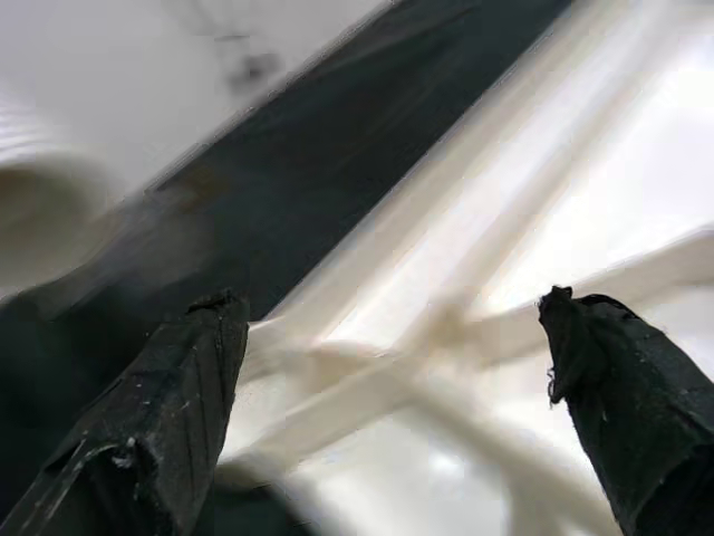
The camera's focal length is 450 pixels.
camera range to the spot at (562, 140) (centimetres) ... 21.7
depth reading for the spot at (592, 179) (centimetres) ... 19.9
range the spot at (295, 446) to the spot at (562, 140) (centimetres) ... 18.3
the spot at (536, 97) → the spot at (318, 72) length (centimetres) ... 22.6
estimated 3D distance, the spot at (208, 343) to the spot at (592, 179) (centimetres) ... 18.4
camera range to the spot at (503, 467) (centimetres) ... 15.2
